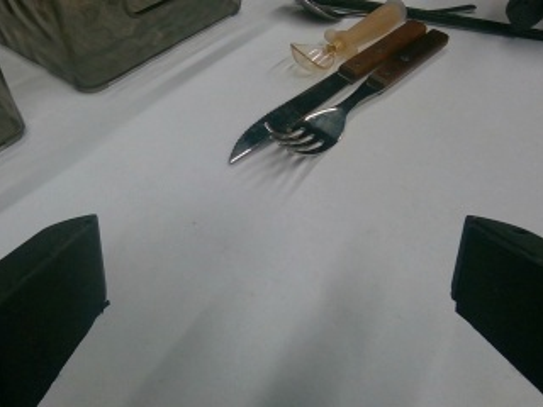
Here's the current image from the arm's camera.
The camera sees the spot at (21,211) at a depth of 14.7 centimeters.
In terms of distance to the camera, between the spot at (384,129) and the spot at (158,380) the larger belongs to the spot at (384,129).
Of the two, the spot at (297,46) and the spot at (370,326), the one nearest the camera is the spot at (370,326).
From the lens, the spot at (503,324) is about 7.6 centimeters away.
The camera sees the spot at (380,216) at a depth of 17.6 centimeters.
